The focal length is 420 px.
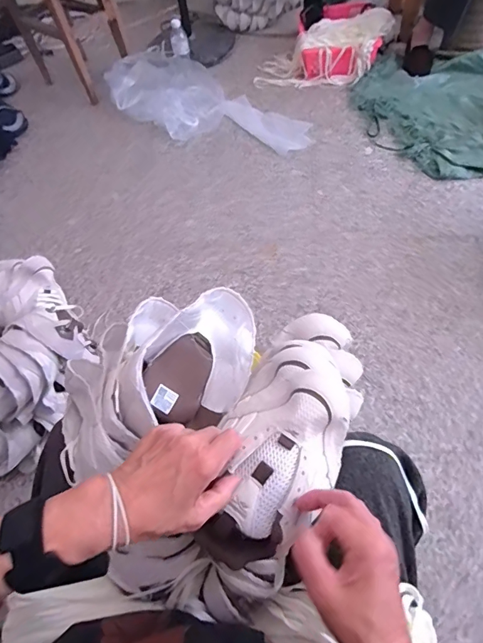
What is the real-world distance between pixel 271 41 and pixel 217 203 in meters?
0.95

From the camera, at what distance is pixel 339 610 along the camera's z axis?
30.3cm

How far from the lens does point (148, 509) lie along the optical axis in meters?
0.33

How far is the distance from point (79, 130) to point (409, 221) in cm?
119.6

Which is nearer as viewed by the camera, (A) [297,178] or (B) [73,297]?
(B) [73,297]

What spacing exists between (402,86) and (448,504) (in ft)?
4.64

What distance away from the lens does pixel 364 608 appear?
0.30 meters

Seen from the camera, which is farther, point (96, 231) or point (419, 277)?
point (96, 231)

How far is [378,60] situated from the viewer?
5.241ft

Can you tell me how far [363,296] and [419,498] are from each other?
2.196 ft

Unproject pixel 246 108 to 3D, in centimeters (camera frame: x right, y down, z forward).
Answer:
(1.7, -78.2, 153.9)

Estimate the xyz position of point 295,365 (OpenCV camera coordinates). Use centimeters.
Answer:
(6.0, 4.9, 46.9)

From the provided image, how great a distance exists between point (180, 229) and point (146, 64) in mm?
785

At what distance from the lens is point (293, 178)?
1.36 metres

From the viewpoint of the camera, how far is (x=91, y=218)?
52.34 inches

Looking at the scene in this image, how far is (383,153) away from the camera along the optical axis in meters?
1.37

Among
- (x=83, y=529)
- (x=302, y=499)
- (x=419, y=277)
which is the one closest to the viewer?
(x=83, y=529)

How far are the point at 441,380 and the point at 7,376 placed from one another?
36.25 inches

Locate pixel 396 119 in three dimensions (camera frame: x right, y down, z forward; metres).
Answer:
(0.528, -0.690, 1.430)

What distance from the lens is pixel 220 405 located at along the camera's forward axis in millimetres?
506

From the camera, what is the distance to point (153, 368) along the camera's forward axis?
482 millimetres

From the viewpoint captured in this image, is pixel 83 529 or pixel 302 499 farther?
pixel 302 499

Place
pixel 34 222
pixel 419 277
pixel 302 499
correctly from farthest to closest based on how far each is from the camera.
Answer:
pixel 34 222 > pixel 419 277 > pixel 302 499
